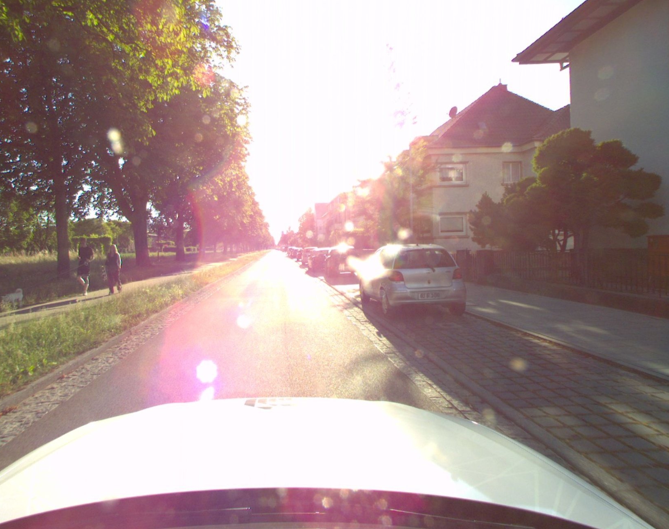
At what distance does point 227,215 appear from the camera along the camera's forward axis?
142 feet

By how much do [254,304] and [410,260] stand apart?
163 inches

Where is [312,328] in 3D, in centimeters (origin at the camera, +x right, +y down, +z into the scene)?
(-47, 116, 737)

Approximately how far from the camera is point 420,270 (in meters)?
8.39

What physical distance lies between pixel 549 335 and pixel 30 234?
2116 inches

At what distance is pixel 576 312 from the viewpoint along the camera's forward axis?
27.5 ft

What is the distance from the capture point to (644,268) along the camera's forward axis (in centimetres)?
1162

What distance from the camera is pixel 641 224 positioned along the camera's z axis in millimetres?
10196

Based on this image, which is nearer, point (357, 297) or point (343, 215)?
point (357, 297)

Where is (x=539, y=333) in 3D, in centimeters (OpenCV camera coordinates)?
(310, 103, 685)

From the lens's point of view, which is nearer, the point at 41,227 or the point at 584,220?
the point at 584,220

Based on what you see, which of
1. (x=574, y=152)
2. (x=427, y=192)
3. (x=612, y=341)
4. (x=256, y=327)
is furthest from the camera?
(x=427, y=192)

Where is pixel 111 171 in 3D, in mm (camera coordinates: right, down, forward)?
(-13318, -5428, 21495)

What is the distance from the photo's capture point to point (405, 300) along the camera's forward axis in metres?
8.33

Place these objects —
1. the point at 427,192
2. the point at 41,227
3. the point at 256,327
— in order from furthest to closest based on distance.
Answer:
1. the point at 41,227
2. the point at 427,192
3. the point at 256,327

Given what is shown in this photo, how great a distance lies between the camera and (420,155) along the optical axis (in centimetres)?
2366

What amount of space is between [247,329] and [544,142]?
356 inches

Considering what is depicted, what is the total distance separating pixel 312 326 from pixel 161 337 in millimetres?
2752

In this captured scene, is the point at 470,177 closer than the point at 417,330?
No

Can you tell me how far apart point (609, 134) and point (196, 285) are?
13591mm

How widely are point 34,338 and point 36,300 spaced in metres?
5.74

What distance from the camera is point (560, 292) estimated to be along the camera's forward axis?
33.7 feet

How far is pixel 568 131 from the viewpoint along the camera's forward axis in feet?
35.3
